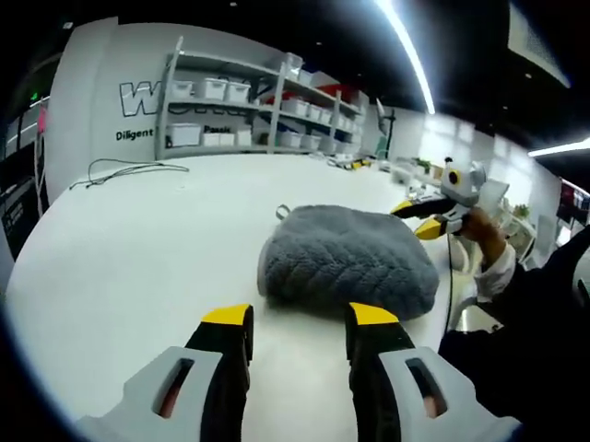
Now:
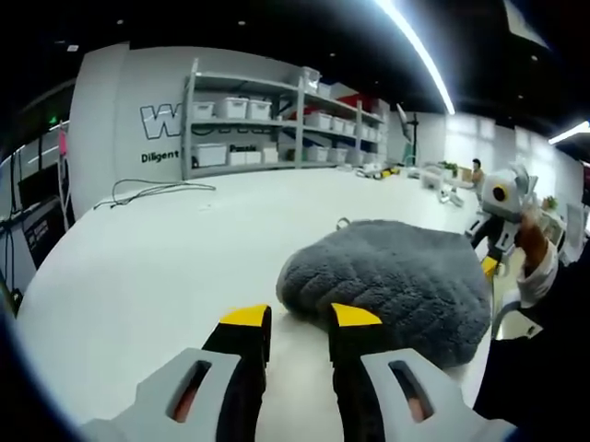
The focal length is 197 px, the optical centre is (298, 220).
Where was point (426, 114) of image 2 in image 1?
[405, 111]
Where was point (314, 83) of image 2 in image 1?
[296, 69]
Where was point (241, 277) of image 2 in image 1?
[217, 257]
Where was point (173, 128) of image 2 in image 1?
[150, 106]
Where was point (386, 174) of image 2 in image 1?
[357, 165]
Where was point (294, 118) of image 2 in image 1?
[271, 102]
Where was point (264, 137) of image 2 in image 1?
[239, 119]
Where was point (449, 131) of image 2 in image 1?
[426, 129]
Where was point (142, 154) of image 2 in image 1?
[117, 132]
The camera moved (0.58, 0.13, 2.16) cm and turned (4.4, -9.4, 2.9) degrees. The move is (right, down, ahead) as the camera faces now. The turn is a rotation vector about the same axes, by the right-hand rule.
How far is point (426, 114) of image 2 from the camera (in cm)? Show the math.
Match in image 1: (405, 111)
Lens distortion: too large to triangulate
Depth by eye ≈ 442.7 cm
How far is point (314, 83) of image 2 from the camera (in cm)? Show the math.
Match in image 1: (296, 69)
Lens distortion: too large to triangulate
Depth by eye ≈ 252.1 cm
